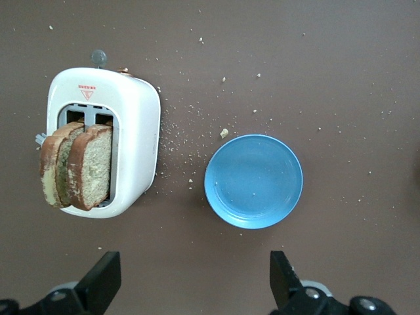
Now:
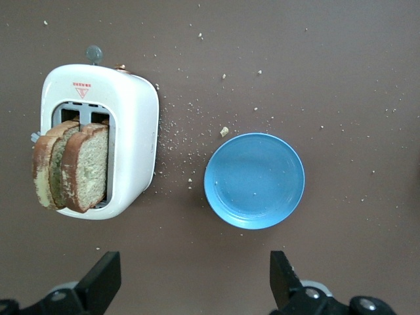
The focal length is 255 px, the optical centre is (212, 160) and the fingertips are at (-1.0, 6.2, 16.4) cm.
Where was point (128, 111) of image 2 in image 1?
[131, 112]
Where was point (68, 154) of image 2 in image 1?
[74, 153]
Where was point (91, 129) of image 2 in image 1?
[96, 130]
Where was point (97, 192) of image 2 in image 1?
[101, 191]
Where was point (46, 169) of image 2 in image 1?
[52, 168]
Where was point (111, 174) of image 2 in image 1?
[114, 173]
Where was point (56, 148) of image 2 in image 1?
[62, 148]
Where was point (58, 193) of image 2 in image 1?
[64, 191]
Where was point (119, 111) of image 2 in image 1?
[122, 113]
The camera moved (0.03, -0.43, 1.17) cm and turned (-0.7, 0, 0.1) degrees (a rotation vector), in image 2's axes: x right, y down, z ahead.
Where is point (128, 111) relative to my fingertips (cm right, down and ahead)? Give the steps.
Same point in image 1: (131, 112)
Lens distortion: small
Without the rotation = (131, 112) rotated by (0.7, 0, -0.1) degrees = (131, 109)
Parallax in x = 131 - 128 = 3 px, too small to triangulate
Depth by eye ≈ 34.5 cm
Right of the camera = (x - centre x) × depth / focal length = (128 - 212) × 34.5 / 255 = -11.4 cm
Down from the camera = (y - centre y) × depth / focal length = (111 - 160) × 34.5 / 255 = -6.6 cm
Offset = (right, down, depth) - fingertips = (-11.4, -6.6, 34.5) - (-1.0, 6.2, 16.4) = (-10.4, -12.8, 18.1) cm
Would the fingertips close on that exact spot? no
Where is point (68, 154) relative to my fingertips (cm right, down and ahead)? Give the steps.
Same point in image 1: (74, 153)
Lens distortion: small
Without the rotation = (74, 153) rotated by (0.7, 0, -0.1) degrees = (74, 150)
Parallax in x = 74 - 68 = 6 px, too small to triangulate
Depth by eye ≈ 28.2 cm
Right of the camera = (x - centre x) × depth / focal length = (68 - 212) × 28.2 / 255 = -15.9 cm
Down from the camera = (y - centre y) × depth / focal length = (154 - 160) × 28.2 / 255 = -0.7 cm
Offset = (right, down, depth) - fingertips = (-15.9, -0.7, 28.2) - (-1.0, 6.2, 16.4) = (-14.9, -6.9, 11.8) cm
Would the fingertips close on that exact spot? no
